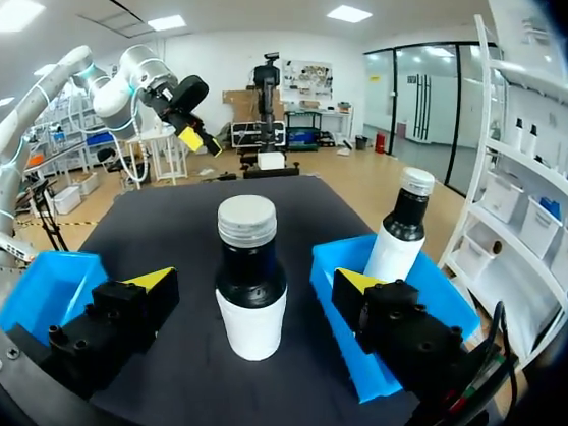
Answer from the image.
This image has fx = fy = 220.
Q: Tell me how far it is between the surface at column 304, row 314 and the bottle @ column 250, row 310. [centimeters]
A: 15.3 cm
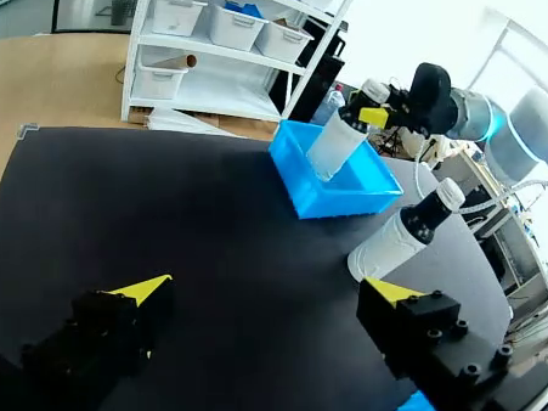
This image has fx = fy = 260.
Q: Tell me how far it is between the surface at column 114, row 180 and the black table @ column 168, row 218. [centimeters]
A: 9.5 cm
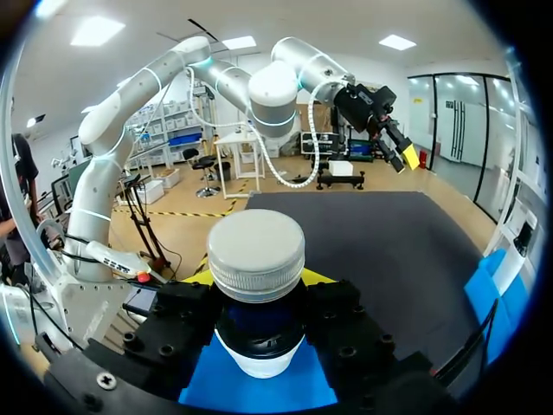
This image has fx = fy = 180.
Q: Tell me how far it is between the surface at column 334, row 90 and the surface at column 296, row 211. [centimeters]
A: 31.6 cm
